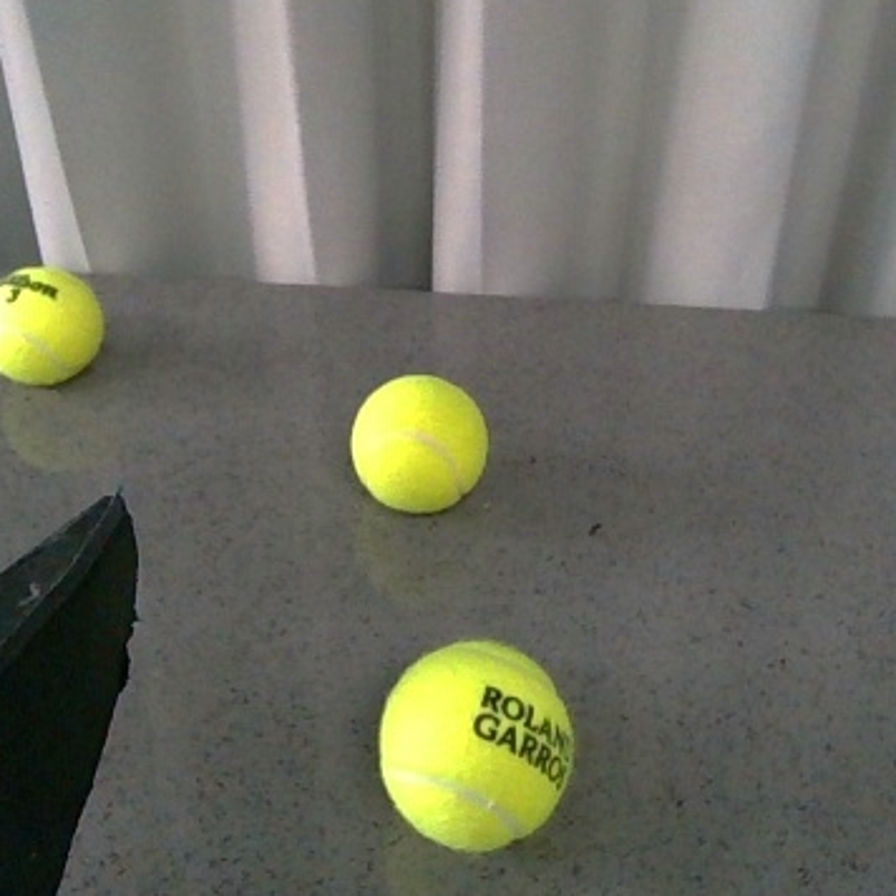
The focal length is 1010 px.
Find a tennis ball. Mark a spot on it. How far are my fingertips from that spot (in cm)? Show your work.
Where the fingertips would meet: at (535, 531), depth ≈ 10.0 cm
Tennis ball: at (474, 741), depth ≈ 32.3 cm
Ahead = object depth - fingertip depth = 32.3 - 10.0 = 22.3 cm
Right of the fingertips ≈ -0.2 cm
Down from the fingertips ≈ 11.8 cm
Straight-line distance = √(ahead² + right² + down²) = √(22.3² + (-0.2)² + 11.8²) = 25.2 cm
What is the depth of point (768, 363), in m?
0.636
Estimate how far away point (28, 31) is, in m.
0.604
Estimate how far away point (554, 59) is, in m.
0.623
